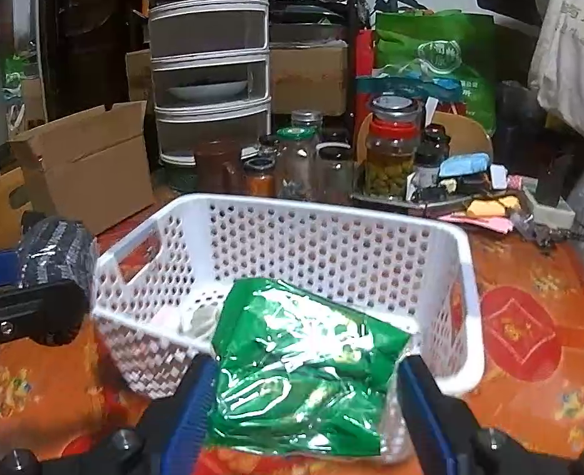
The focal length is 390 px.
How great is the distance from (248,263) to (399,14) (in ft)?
3.21

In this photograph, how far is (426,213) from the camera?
1.987 ft

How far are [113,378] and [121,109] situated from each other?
443mm

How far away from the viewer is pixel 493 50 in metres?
0.94

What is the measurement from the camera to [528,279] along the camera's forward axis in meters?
0.47

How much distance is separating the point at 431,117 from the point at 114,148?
84.0 cm

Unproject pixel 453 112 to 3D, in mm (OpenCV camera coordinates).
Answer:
(469, -373, 1015)

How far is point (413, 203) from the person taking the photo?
25.16 inches

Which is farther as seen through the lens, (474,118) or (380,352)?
(474,118)

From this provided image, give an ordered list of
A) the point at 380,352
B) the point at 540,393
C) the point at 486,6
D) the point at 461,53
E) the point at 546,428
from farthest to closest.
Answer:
the point at 461,53 → the point at 486,6 → the point at 540,393 → the point at 546,428 → the point at 380,352

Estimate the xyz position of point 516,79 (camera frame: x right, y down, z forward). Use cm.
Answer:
(71.2, -52.0, 100.5)

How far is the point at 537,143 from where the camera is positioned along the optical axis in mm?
986

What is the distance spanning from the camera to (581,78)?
1.922 ft

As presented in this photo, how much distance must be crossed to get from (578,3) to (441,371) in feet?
2.65

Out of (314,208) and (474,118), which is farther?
(474,118)

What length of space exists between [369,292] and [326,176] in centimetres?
27.3

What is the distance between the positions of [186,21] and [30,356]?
1.909ft

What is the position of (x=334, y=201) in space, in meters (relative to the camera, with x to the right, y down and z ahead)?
(0.072, -0.061, 0.647)

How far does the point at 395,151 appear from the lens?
0.64 m

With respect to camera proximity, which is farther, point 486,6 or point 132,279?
point 486,6

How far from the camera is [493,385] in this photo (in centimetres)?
32.2

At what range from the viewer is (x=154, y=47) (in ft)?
2.12

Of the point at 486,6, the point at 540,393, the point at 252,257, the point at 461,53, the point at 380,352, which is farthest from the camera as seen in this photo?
the point at 461,53
